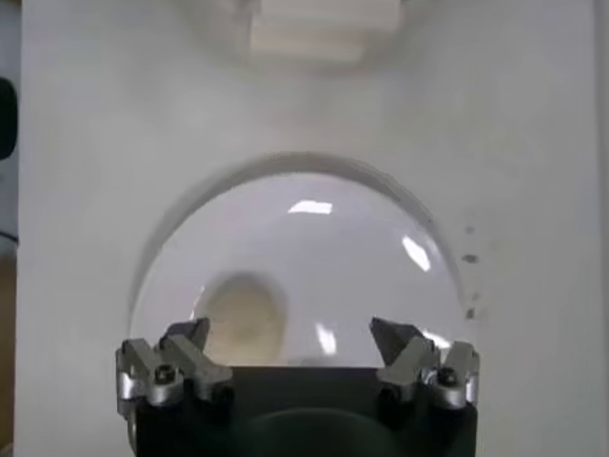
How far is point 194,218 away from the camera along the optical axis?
0.375 meters

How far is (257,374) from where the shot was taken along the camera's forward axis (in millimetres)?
158

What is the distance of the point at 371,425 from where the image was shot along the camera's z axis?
0.134 metres

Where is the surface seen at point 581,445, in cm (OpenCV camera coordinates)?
(28.1, 22.2, 45.7)

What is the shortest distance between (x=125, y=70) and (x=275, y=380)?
351 millimetres

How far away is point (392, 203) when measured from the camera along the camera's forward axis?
0.414 meters

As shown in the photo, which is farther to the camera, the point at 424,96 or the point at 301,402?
the point at 424,96

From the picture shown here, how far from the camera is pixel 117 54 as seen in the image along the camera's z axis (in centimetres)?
39.0

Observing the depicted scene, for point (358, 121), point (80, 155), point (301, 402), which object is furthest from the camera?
point (358, 121)

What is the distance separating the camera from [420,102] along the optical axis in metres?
0.437

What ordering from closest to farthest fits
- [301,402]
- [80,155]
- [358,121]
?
1. [301,402]
2. [80,155]
3. [358,121]

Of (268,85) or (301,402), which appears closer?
(301,402)

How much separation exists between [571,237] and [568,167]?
7.3 cm

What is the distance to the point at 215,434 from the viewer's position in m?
0.126

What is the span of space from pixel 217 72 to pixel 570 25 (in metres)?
0.373

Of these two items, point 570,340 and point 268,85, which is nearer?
point 268,85

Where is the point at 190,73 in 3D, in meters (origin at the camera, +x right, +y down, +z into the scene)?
(-0.110, -0.149, 0.400)

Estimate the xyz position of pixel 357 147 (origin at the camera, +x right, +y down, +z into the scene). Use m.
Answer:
(0.051, -0.080, 0.425)

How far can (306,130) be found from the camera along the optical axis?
41.7cm

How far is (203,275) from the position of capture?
15.26 inches

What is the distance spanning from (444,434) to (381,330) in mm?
78

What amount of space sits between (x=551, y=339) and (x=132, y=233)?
16.99 inches

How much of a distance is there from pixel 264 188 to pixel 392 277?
0.151 m
